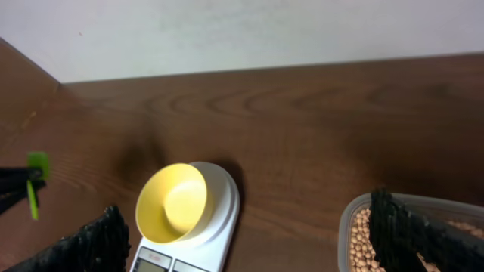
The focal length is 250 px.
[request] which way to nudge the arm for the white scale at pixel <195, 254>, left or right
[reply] Pretty sure it's left.
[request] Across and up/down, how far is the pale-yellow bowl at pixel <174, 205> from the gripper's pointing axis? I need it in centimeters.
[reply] It's 10.8 centimeters left and 19.9 centimeters down in the gripper's frame.
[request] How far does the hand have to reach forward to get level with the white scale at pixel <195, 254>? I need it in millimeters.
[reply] Roughly 185 millimeters ahead of the tips.
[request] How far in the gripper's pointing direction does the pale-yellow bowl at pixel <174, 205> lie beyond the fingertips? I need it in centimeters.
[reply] About 24.3 centimeters.
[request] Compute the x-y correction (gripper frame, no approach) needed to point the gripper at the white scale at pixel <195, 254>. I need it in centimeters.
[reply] The sideways and vertical offset from the gripper's axis to the white scale at pixel <195, 254> is 6.7 centimeters left and 24.3 centimeters down.
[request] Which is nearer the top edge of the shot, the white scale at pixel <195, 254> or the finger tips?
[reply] The finger tips are closer to the top edge than the white scale at pixel <195, 254>.
